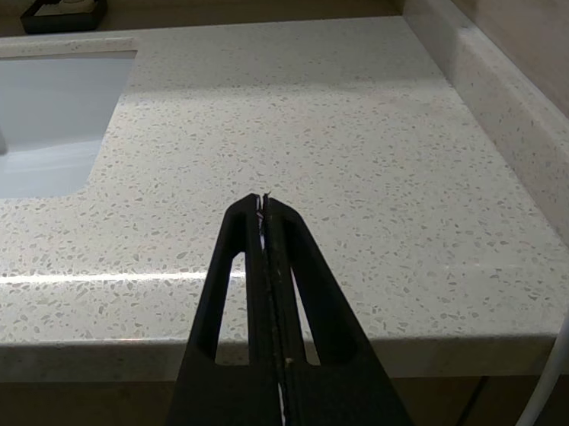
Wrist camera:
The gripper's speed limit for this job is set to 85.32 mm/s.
Give the depth of pixel column 72, row 215 relative to the camera. Measure in meters. A rough figure will do.
Answer: 0.31
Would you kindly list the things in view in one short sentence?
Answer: In view are a black gripper, a pale speckled countertop with a raised edge, part of a white sink, a small dark tray-like object and a pale cable or hose.
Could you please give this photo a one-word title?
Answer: Countertop
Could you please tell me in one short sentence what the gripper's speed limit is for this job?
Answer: The gripper's speed limit is 85.32 mm/s.
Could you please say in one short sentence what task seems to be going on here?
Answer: The gripper is held closed and empty over the scene, so no specific task is clear yet.
Pixel column 513, row 149 to the counter at column 314, row 144, how far? Measure in meters. A rough figure will do.
Answer: 0.13
